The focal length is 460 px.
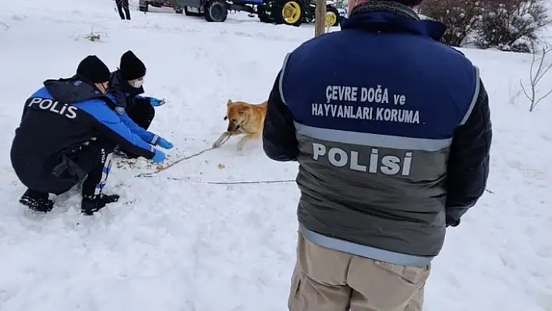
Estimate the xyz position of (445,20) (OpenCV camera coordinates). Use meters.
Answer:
(4.40, -3.50, 11.82)

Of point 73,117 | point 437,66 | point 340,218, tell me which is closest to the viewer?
point 437,66

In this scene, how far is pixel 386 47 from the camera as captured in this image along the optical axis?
4.18ft

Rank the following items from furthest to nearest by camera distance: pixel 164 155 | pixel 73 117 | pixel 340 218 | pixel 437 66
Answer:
pixel 164 155 > pixel 73 117 > pixel 340 218 > pixel 437 66

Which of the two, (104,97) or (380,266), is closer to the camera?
(380,266)

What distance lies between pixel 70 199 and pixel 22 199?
1.16 ft

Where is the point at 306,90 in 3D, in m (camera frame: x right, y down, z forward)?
(0.09, -0.20, 1.37)

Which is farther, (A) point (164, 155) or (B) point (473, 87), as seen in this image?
(A) point (164, 155)

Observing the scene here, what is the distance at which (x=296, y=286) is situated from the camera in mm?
1728

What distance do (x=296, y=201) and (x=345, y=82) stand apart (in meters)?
2.72

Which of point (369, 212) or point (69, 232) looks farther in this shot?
point (69, 232)

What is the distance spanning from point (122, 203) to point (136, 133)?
0.74m

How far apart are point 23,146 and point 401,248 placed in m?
2.86

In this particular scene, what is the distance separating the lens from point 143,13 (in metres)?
15.0

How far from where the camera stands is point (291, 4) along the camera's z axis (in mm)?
13773

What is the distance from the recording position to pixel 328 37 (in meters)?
1.37

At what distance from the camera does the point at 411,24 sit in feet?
4.23

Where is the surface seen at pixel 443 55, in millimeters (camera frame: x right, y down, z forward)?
(462, -276, 1259)

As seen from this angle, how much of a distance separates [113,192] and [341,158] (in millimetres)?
2932

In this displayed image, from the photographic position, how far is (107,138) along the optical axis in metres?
3.53

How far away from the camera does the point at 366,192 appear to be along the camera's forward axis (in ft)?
4.58

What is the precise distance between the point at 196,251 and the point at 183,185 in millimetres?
1072

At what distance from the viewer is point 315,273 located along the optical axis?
5.22ft
